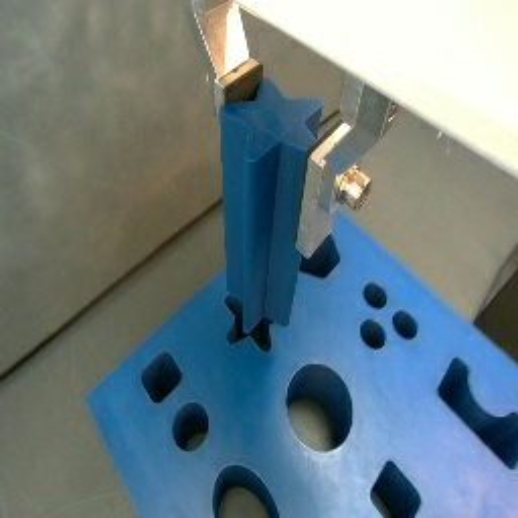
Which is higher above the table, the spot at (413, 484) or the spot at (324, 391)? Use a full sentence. The one that's higher is the spot at (413, 484).
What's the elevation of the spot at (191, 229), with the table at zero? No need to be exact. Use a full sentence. The spot at (191, 229) is 0 mm above the table.
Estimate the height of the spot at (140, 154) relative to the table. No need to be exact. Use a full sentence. Measured up from the table, the spot at (140, 154) is at 60 mm.
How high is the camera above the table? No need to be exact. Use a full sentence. The lens's height over the table is 253 mm.
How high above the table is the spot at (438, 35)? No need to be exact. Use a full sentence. Relative to the table, the height of the spot at (438, 35) is 224 mm.
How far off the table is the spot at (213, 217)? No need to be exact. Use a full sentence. The spot at (213, 217) is 0 mm above the table.
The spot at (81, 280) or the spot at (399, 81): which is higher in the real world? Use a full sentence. Of the spot at (81, 280) and the spot at (399, 81), the spot at (399, 81) is higher.
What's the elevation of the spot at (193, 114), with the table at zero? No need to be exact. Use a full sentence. The spot at (193, 114) is 65 mm above the table.
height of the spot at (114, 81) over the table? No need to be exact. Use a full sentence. Relative to the table, the height of the spot at (114, 81) is 101 mm.
